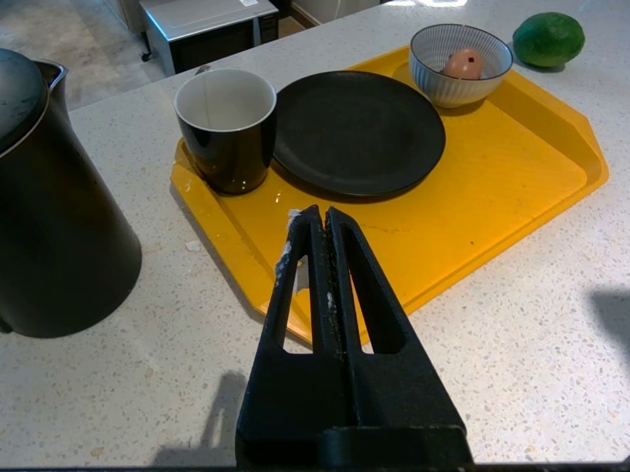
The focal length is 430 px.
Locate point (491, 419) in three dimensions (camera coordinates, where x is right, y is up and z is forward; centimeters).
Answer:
(13.6, -14.3, 33.7)

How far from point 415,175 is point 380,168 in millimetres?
38

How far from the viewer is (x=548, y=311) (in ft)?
1.297

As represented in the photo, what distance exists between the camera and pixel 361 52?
610 millimetres

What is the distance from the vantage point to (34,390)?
320mm

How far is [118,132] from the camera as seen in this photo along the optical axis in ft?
1.609

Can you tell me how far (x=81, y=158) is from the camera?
290 mm

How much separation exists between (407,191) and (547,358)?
203mm

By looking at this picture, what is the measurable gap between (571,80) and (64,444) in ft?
2.348

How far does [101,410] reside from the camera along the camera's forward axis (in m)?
0.316

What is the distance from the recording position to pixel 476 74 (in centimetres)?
52.8

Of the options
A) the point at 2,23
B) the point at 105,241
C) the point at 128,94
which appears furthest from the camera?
the point at 2,23

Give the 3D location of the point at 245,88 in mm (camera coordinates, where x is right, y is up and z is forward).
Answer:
(-68, 144, 413)

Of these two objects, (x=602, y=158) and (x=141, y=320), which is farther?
(x=602, y=158)

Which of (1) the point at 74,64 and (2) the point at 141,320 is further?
(1) the point at 74,64

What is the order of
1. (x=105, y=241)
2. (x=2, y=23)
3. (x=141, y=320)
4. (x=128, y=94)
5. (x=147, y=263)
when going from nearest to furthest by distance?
(x=105, y=241) → (x=141, y=320) → (x=147, y=263) → (x=128, y=94) → (x=2, y=23)

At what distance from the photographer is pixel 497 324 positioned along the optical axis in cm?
38.5

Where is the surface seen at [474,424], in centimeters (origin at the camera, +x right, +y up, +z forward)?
(12.2, -14.5, 33.3)

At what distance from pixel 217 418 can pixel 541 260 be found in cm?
33.4

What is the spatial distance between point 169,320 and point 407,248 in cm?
23.4

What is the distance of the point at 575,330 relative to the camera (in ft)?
1.269

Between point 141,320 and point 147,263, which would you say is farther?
point 147,263

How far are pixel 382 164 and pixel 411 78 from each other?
13.7 cm
